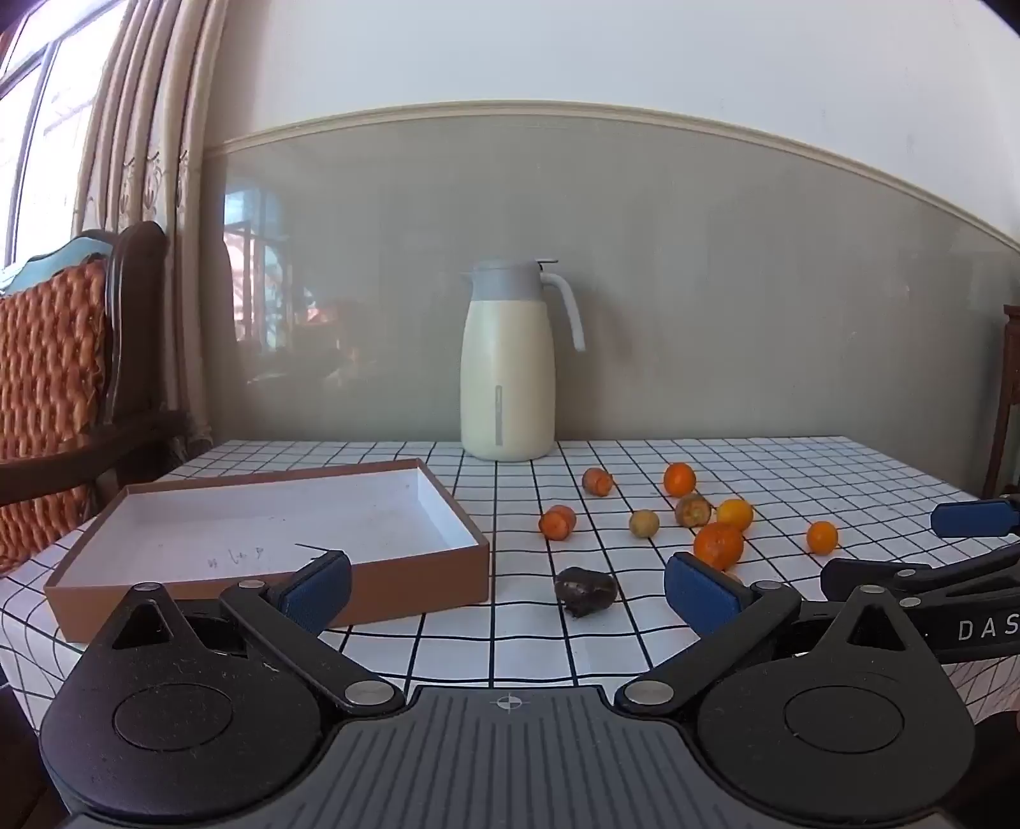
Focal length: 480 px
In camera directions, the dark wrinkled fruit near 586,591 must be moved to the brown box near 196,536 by 358 mm to the left, 6 mm up and 87 mm forward.
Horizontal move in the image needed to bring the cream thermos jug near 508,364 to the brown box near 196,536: left.
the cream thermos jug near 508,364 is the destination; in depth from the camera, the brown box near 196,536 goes farther
